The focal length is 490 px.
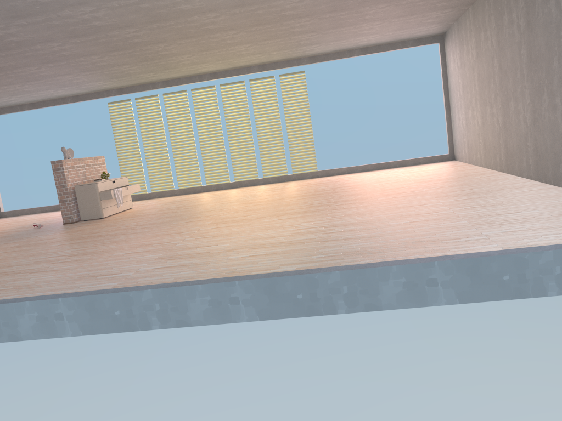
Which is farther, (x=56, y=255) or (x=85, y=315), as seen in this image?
(x=56, y=255)

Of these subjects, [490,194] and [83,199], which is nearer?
[490,194]

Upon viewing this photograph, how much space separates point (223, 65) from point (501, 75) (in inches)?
205

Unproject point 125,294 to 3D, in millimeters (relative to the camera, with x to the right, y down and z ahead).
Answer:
(-874, 475, 2743)

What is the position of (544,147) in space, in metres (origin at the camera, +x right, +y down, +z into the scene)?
(2.84, -0.68, 5.25)

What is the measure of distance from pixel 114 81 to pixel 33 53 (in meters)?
3.11

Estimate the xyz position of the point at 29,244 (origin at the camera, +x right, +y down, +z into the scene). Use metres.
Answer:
(-3.25, 0.44, 6.28)

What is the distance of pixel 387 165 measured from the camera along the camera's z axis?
10.0 metres

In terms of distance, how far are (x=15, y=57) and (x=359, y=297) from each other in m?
6.22

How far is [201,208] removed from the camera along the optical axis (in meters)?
7.66

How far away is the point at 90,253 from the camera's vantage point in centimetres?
495

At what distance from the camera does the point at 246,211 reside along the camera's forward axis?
6463 mm

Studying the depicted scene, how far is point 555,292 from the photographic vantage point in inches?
95.6

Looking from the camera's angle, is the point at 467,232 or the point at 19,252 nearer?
the point at 467,232

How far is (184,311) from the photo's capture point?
2712 millimetres

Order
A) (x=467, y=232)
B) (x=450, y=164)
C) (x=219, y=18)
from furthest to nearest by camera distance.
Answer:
(x=450, y=164), (x=219, y=18), (x=467, y=232)

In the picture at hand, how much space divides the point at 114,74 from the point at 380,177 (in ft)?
16.8

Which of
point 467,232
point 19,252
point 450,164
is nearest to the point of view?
point 467,232

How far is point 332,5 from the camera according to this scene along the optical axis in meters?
6.21

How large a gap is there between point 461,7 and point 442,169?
257cm

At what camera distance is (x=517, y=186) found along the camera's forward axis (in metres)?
5.42

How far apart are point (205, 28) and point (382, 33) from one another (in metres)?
3.49

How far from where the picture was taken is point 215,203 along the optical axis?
26.2 ft
